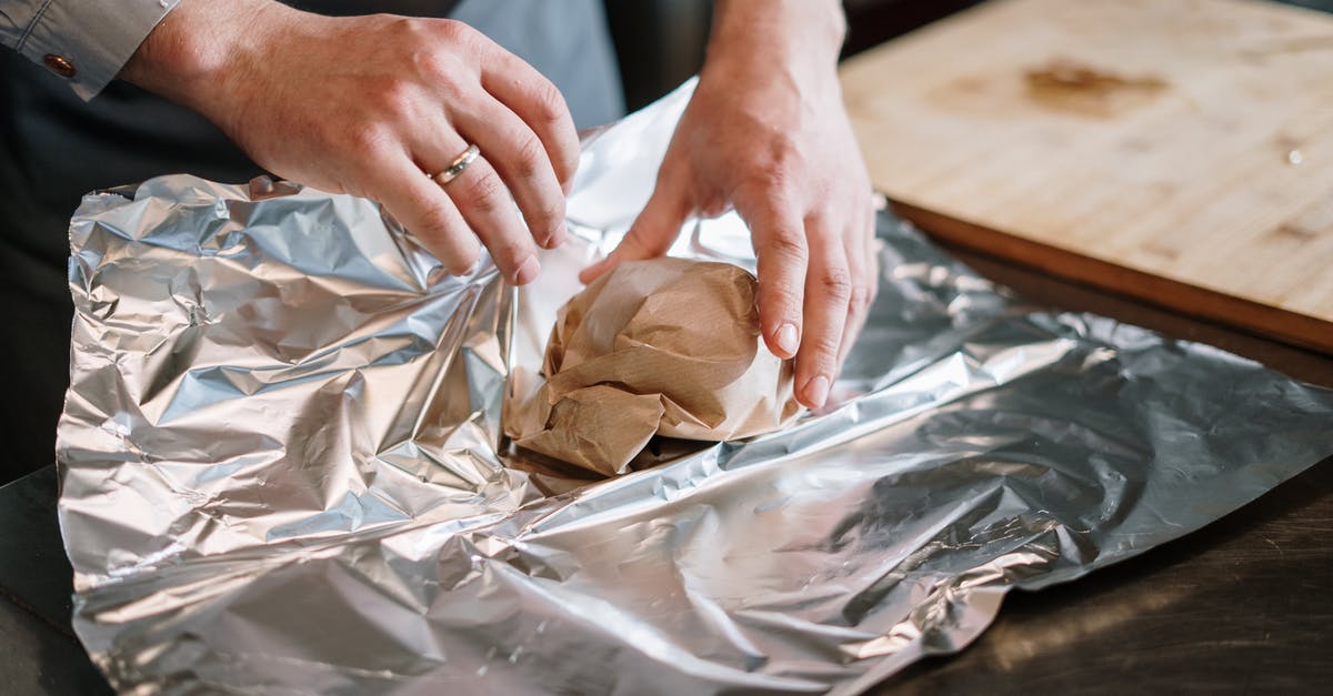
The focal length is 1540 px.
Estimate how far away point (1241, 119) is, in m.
0.925
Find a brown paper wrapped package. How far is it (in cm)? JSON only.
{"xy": [652, 365], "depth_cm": 62.8}
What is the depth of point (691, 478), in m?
0.635
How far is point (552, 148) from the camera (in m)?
0.652
